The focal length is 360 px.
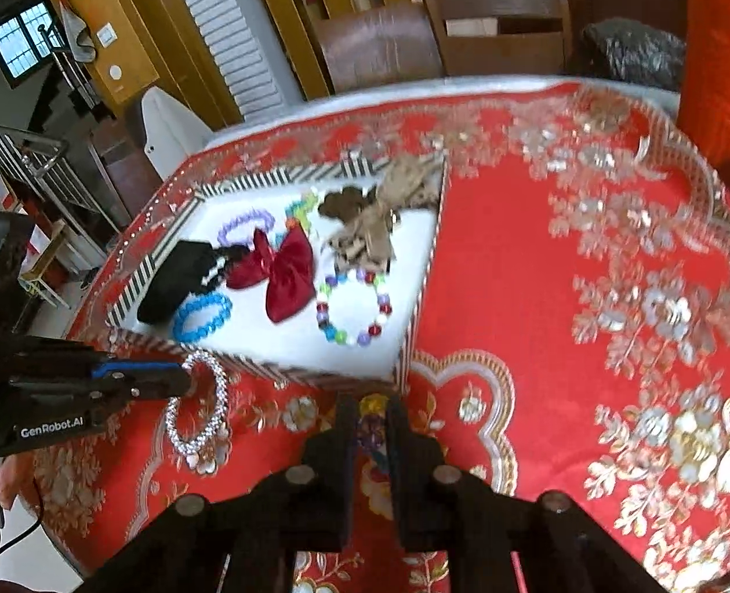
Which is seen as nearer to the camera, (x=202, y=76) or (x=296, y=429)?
(x=296, y=429)

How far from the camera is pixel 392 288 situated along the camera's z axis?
0.28 meters

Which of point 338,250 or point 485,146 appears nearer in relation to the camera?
point 338,250

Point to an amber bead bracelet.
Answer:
(374, 403)

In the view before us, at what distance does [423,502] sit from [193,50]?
139.3 centimetres

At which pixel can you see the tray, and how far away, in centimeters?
[410,243], 30.2 centimeters

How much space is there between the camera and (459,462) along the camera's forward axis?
0.607 ft

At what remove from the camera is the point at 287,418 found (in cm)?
23.2

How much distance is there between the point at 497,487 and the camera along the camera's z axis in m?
0.17

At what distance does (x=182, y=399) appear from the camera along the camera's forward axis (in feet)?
0.88

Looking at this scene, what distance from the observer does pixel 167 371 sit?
0.18m

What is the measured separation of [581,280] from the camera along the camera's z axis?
234 mm

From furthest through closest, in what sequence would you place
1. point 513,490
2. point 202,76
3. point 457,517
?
1. point 202,76
2. point 513,490
3. point 457,517

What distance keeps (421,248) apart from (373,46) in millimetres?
885

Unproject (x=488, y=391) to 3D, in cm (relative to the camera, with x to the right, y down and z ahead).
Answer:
(7.7, 5.9, 20.7)

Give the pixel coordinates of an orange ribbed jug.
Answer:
(729, 46)

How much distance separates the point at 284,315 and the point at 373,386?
0.358 feet

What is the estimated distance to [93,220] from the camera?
6.303 feet

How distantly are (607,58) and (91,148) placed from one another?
156.7cm

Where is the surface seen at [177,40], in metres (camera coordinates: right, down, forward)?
(-0.646, -0.902, 0.866)
